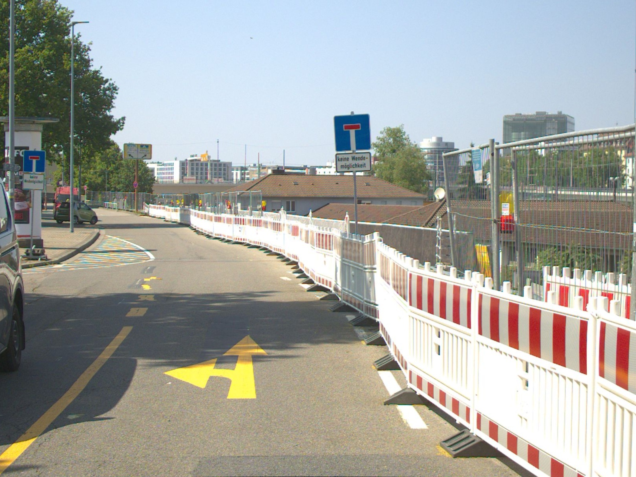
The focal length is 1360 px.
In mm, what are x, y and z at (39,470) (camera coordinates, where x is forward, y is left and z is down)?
(8145, 1667, 1380)

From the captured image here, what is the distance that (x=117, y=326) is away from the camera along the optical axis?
17.4m

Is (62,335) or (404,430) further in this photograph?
(62,335)

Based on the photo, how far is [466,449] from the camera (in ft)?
27.7

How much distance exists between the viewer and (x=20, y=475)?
8064 mm

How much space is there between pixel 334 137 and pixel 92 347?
835cm

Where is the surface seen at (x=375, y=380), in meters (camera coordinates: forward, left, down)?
(12.04, -0.51, 1.25)

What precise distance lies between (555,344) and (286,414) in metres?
3.76

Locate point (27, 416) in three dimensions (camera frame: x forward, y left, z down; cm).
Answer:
(1024, 219, 133)

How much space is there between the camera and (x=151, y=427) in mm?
9673

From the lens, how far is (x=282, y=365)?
13130mm

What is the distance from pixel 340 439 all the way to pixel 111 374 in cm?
418

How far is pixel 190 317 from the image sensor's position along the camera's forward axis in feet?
60.4

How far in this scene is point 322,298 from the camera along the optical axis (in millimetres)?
22195

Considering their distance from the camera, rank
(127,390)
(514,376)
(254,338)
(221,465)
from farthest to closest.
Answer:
1. (254,338)
2. (127,390)
3. (221,465)
4. (514,376)

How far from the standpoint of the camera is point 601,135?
830cm

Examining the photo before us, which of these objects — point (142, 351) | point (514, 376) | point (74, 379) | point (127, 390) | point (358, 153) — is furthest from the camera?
point (358, 153)

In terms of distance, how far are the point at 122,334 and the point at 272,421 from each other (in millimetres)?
6683

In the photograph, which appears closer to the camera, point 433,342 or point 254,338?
point 433,342

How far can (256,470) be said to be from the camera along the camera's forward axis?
8.03 m

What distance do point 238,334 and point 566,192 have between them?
748cm

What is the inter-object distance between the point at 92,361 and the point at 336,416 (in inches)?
172

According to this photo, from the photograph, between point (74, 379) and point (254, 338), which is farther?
point (254, 338)
